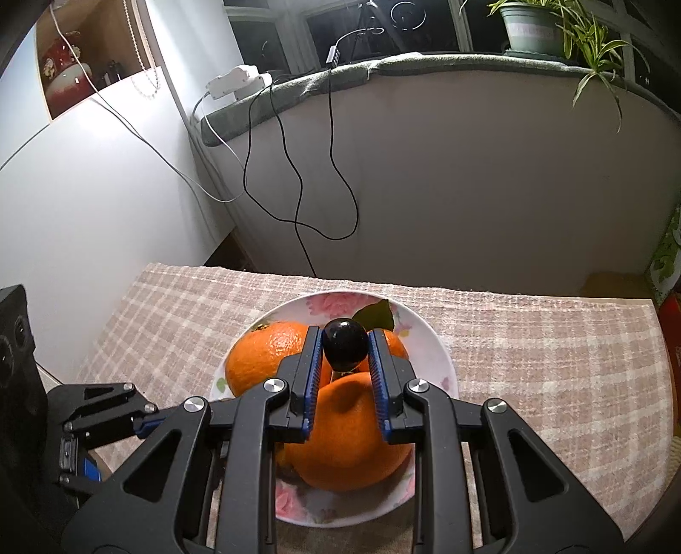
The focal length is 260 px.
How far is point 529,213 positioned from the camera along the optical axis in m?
0.403

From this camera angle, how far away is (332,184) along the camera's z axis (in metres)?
0.506

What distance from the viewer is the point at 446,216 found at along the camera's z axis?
0.479 m

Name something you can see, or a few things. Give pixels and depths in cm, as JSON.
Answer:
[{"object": "large orange", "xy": [347, 434], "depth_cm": 10.2}, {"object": "small black round fruit", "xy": [345, 344], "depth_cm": 11.0}]

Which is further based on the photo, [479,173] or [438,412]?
[479,173]

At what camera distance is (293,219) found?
0.599 metres

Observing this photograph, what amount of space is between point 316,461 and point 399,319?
0.380 ft

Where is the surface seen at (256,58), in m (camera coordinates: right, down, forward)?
(-0.344, -0.844, 0.753)

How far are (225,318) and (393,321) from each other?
0.194 metres

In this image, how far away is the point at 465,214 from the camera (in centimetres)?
46.2

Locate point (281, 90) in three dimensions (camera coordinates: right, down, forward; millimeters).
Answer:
(-112, -328, 390)

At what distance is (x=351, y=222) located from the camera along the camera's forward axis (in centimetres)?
56.7

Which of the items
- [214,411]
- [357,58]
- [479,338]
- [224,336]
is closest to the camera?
[214,411]

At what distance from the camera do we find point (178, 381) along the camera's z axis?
22.4 centimetres

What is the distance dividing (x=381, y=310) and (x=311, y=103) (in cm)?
39.0

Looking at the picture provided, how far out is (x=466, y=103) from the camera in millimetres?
316

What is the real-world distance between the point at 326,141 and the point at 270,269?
0.470m

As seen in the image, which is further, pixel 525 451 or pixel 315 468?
pixel 315 468
